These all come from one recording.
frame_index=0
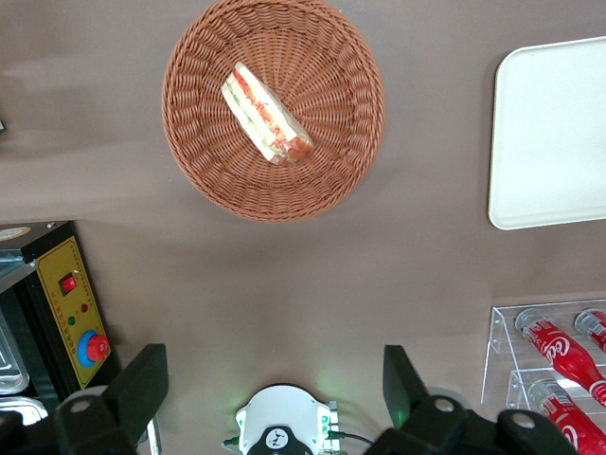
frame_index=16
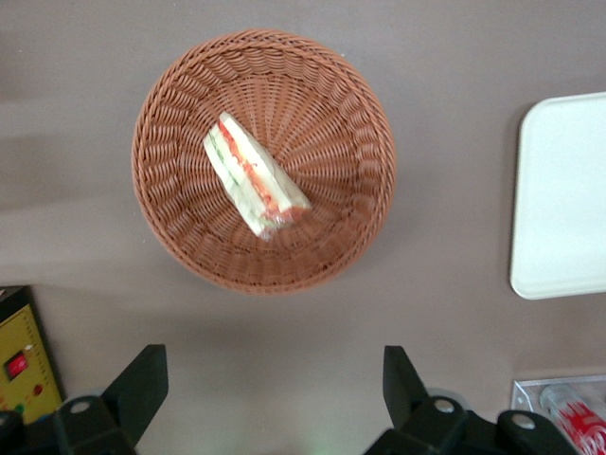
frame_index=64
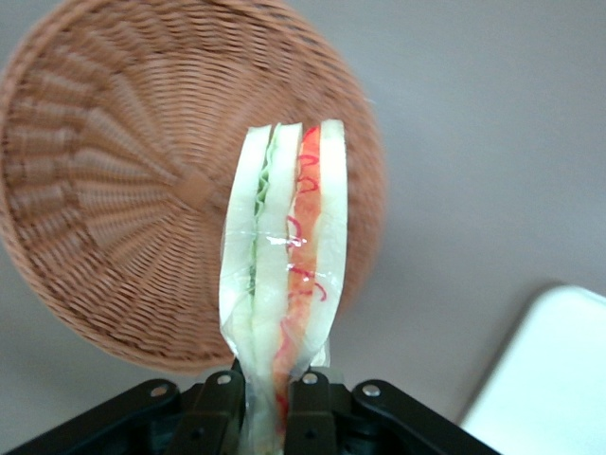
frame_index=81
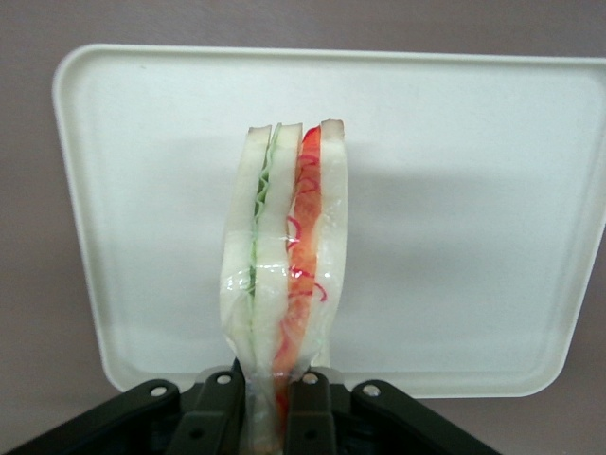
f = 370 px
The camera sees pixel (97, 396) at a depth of 0.315 m.
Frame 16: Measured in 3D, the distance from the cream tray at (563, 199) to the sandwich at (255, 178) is 0.403 m.
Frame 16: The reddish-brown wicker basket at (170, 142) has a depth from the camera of 0.426 m.
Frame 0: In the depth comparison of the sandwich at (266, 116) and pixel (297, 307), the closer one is the sandwich at (266, 116).
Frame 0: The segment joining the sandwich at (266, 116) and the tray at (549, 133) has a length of 0.421 m.
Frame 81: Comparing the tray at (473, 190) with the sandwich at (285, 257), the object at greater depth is the tray.
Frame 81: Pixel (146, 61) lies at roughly 0.232 m from the camera.
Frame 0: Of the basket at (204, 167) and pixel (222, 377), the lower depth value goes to the basket at (204, 167).
